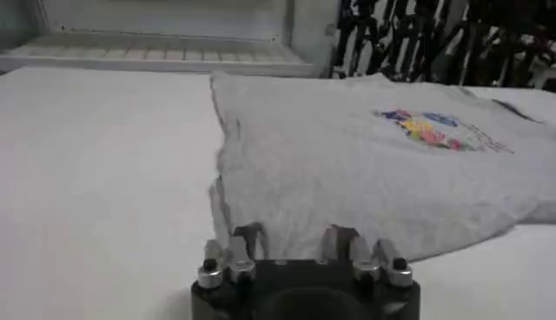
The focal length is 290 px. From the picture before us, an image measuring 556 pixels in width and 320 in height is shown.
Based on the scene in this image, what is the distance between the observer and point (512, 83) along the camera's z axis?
1329mm

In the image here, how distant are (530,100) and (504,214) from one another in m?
0.559

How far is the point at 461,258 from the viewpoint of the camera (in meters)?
0.244

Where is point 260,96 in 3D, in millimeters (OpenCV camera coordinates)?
(-33, -120, 511)

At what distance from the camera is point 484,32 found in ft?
4.332

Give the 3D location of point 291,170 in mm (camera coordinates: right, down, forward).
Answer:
(14, 7, 324)

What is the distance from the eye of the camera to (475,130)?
0.483 m

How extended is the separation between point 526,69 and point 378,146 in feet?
4.510

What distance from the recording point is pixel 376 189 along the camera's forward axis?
30.9cm

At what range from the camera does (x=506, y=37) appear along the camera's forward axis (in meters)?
1.316

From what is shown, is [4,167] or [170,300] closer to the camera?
[170,300]

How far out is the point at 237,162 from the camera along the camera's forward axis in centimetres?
32.5

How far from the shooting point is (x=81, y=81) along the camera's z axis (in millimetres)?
489

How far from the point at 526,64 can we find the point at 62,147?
5.601ft

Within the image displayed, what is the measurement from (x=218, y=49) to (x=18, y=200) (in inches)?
37.33

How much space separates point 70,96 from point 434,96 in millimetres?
680

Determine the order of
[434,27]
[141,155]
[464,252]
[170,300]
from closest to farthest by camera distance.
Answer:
1. [170,300]
2. [464,252]
3. [141,155]
4. [434,27]

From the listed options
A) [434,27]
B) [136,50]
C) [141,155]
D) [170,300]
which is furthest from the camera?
[434,27]

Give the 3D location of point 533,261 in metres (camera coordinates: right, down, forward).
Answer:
(0.223, 0.085, 0.250)

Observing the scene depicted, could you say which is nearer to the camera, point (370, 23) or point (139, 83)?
point (139, 83)

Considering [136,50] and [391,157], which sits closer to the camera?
[391,157]

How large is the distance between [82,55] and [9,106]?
1.893ft

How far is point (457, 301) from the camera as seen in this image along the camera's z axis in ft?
0.684
